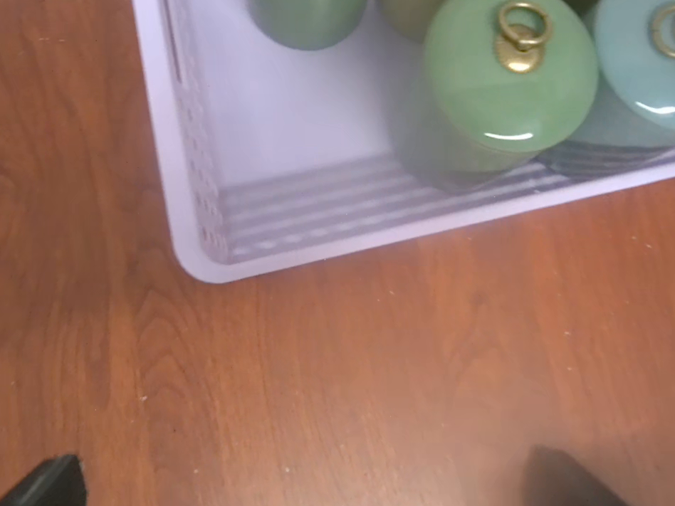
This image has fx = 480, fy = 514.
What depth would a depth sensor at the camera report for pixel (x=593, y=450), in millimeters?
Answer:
289 millimeters.
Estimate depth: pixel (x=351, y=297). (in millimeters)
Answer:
284 millimeters.
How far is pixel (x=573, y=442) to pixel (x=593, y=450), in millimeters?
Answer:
12 millimeters.
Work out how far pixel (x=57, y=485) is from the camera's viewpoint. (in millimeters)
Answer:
81 millimeters.
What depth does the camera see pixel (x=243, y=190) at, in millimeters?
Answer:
281 millimeters.
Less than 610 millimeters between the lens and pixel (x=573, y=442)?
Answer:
Yes.
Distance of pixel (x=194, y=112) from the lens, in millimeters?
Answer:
246 millimeters.
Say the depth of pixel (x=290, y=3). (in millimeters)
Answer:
248 millimeters.
